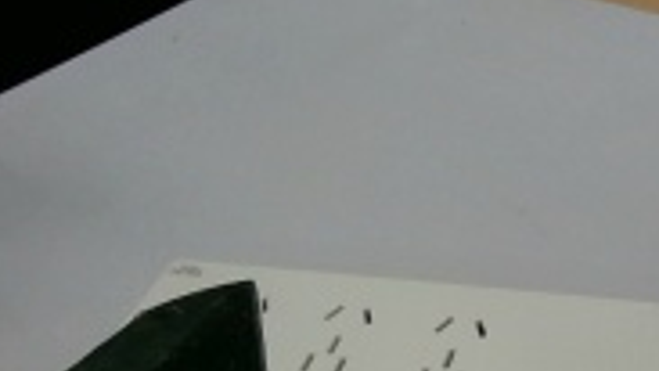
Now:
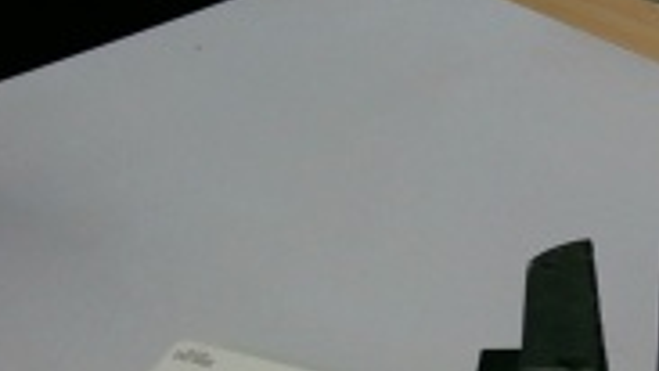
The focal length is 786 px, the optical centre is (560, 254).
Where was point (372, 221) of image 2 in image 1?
[333, 158]
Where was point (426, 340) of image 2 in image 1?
[380, 242]
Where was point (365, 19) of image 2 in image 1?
out of view
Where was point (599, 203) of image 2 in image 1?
[525, 118]
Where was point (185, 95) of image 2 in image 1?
[167, 79]
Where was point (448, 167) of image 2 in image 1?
[395, 107]
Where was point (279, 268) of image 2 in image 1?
[256, 204]
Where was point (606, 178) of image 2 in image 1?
[532, 97]
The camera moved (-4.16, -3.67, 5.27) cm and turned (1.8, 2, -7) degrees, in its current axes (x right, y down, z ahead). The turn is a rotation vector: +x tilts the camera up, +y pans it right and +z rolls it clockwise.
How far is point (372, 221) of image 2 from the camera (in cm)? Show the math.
Match in image 1: (333, 158)
Lens distortion: small
With the camera's turn undone = (333, 158) rotated by (-1.8, -2, 7) degrees = (316, 153)
Shift in y = 153 - 221 = -68 px
Pixels from centre = 153 - 254 = -101 px
Depth = (focal length · move down - pixels from centre · move ahead) / shift = (786 · (-3.67) - (-101) · 5.27) / (-68) = (-2884.62 - (-532.27)) / (-68) = -2352.35 / (-68) = 34.6 cm
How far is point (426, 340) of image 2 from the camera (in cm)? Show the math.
Match in image 1: (380, 242)
Lens distortion: small
With the camera's turn undone = (380, 242) rotated by (-1.8, -2, 7) degrees = (352, 243)
Shift in y = 243 - 340 = -97 px
Pixels from centre = 243 - 254 = -11 px
Depth = (focal length · move down - pixels from centre · move ahead) / shift = (786 · (-3.67) - (-11) · 5.27) / (-97) = (-2884.62 - (-57.97)) / (-97) = -2826.65 / (-97) = 29.1 cm
